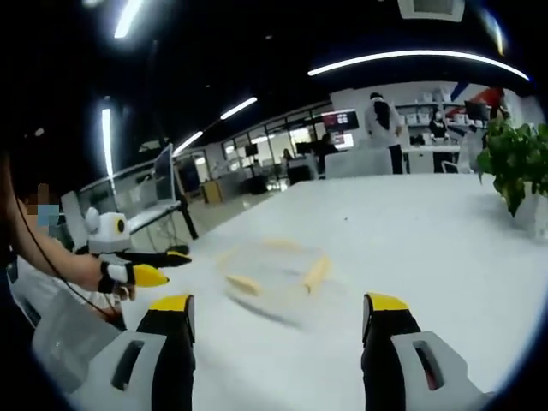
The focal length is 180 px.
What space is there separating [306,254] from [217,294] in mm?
212

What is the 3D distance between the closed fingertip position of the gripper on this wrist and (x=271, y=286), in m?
0.214

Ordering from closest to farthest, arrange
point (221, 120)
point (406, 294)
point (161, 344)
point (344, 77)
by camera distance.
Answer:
point (161, 344) → point (406, 294) → point (344, 77) → point (221, 120)

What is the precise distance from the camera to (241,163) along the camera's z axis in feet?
17.501

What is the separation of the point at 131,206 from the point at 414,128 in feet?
28.075

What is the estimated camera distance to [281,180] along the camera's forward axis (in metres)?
5.490

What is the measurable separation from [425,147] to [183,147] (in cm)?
641.7

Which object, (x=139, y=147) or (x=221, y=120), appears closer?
(x=139, y=147)

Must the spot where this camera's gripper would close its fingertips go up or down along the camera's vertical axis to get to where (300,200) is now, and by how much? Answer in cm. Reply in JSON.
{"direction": "up", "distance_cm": 10.4}

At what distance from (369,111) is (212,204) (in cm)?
461.2

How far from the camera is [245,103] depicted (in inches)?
162.84

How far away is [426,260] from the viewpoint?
0.800ft

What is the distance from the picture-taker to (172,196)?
63.5cm

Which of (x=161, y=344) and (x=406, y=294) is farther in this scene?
(x=406, y=294)

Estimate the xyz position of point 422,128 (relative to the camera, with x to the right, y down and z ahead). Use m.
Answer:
(4.234, -2.435, 3.584)

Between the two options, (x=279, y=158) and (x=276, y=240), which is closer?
(x=276, y=240)

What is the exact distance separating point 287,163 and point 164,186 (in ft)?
14.169

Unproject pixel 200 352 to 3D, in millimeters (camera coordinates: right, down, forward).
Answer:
(-114, 210, 192)

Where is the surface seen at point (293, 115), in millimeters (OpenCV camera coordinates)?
(519, -3086, 5217)

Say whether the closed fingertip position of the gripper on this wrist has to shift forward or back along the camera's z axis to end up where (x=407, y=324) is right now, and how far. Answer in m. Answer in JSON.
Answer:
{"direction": "back", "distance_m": 0.072}

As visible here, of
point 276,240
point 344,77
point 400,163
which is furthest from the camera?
point 344,77

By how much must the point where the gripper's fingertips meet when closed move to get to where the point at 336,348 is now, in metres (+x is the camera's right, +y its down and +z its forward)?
(0.062, 0.115, 0.043)

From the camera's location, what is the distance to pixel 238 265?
419 mm

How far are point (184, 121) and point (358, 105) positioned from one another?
5.135 m

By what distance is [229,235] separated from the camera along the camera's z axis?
61.2cm

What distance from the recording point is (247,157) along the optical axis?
518.6cm

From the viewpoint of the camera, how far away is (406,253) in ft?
0.947
